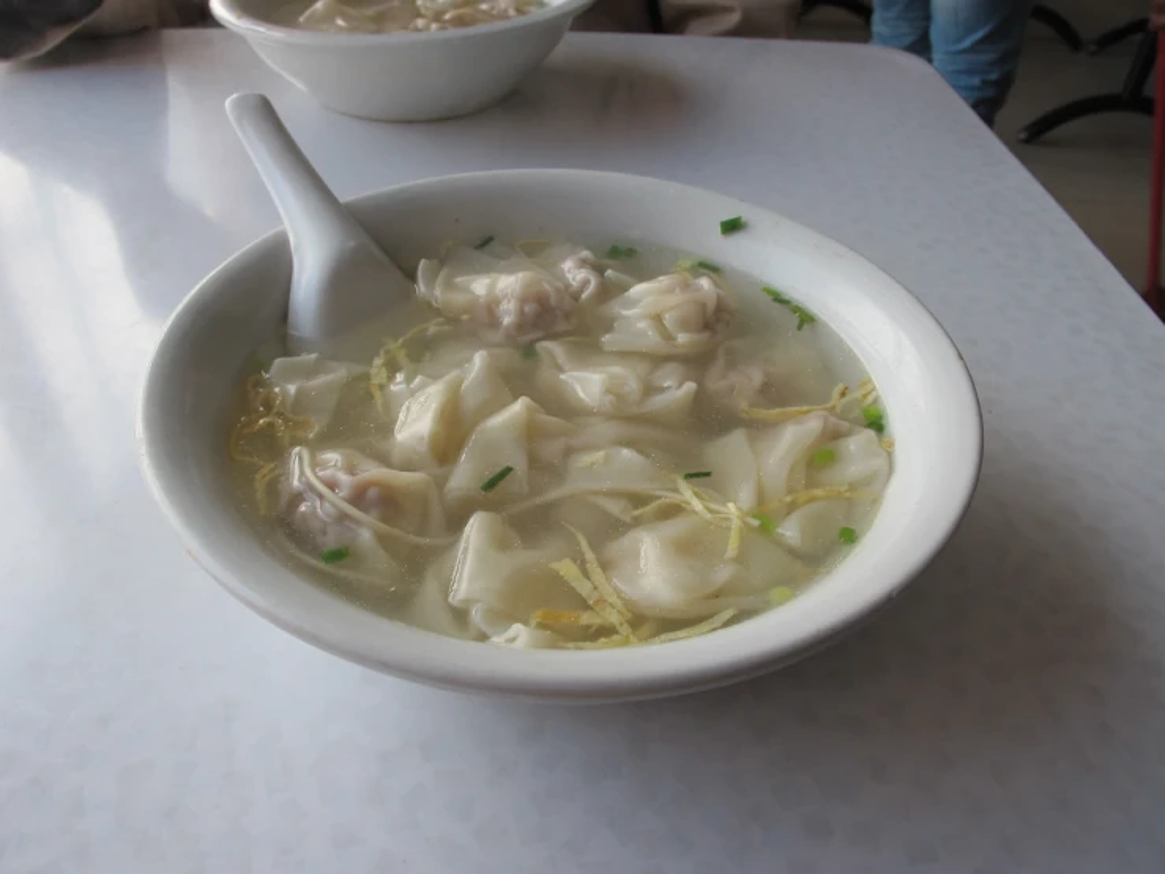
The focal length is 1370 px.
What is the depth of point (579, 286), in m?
0.413
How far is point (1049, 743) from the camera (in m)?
0.306
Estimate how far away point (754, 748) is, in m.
0.305
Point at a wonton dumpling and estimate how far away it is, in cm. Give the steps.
Position in the image: (691, 567)
Edge pixels: (602, 565), (798, 567)
Apparent size = sqrt((798 - 602)^2 + (567 - 565)^2) = 196 px
Real size ≈ 4.6 cm
Depth = focal length * real size / apparent size = 1370 * 4.6 / 196 = 32.2 cm
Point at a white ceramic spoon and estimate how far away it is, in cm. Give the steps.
Position in the image: (319, 243)
Edge pixels: (249, 95), (369, 354)
Apparent size = sqrt((369 - 249)^2 + (354 - 95)^2) = 285 px
Real size ≈ 8.1 cm
Depth = focal length * real size / apparent size = 1370 * 8.1 / 285 = 38.9 cm
